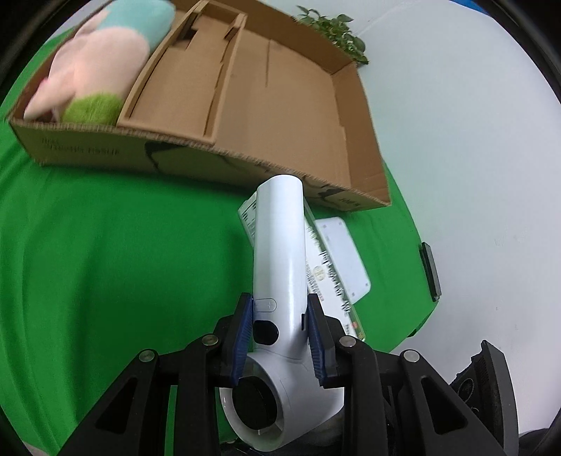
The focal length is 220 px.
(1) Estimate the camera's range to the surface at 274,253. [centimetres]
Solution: about 12.5 centimetres
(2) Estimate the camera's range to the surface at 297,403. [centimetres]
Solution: about 8.3 centimetres
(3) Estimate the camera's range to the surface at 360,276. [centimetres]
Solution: about 28.7 centimetres
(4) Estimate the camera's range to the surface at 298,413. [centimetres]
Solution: about 8.1 centimetres
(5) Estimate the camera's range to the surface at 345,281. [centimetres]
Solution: about 26.4 centimetres
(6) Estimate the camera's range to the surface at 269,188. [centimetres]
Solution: about 14.2 centimetres
